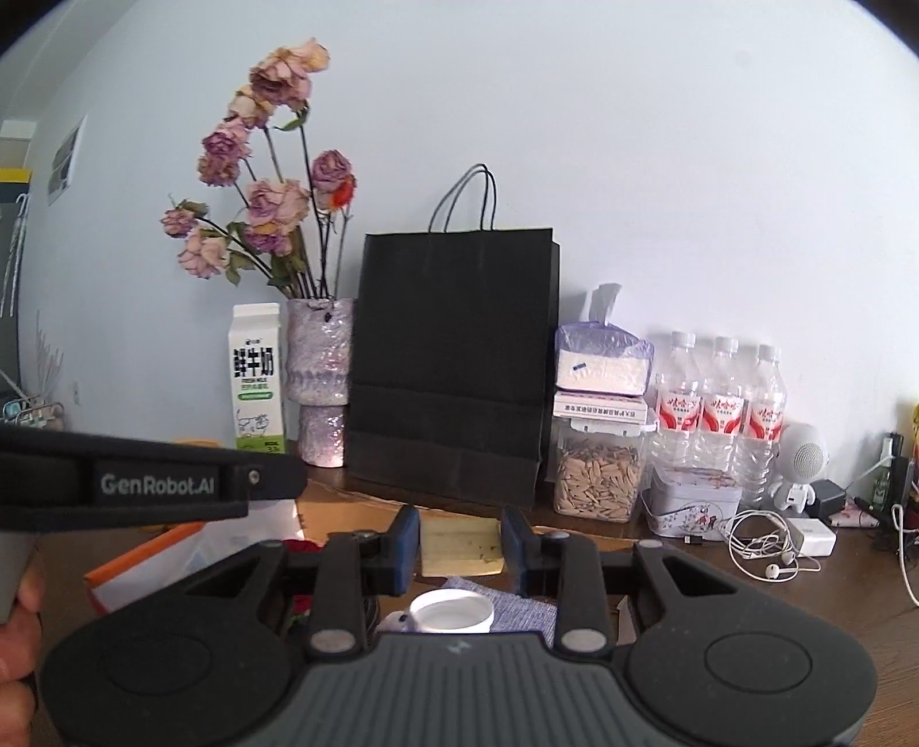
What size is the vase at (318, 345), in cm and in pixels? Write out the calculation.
Actual span ≈ 14.6 cm
Edge pixels: (316, 406), (321, 298)
Span in the image = √((321 − 316)² + (406 − 298)²) = 108 px
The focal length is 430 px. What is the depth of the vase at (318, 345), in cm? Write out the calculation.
Depth = focal length × actual span / span in the image = 430 × 14.6 / 108 = 58.1 cm
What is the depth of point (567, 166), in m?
0.507
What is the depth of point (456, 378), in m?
0.504
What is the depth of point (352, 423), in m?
0.563
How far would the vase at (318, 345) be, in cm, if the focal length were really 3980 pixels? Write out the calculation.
Depth = focal length × actual span / span in the image = 3980 × 14.6 / 108 = 538.0 cm
